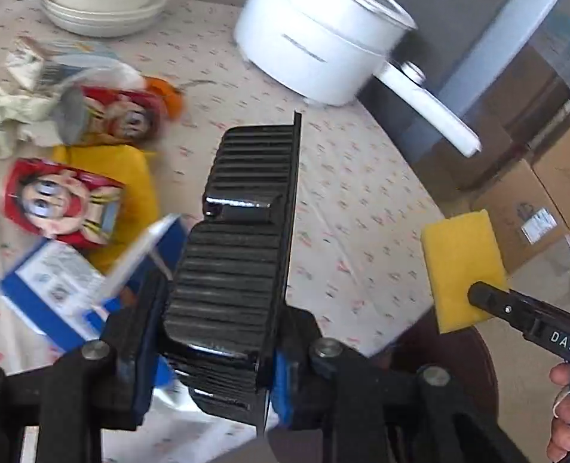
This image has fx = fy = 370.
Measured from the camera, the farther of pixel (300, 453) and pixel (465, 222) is pixel (300, 453).
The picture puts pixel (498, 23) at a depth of 46 cm.
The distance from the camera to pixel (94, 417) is 6 cm.
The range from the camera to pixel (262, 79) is 47 cm.
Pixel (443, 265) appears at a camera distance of 27 cm.
